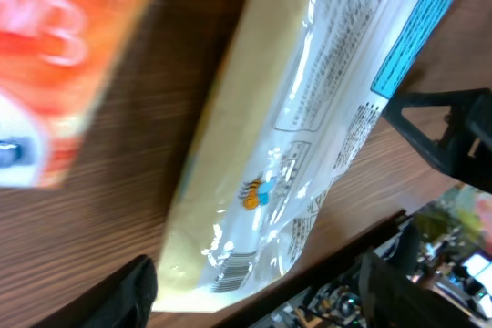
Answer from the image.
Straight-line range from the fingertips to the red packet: 80 mm.
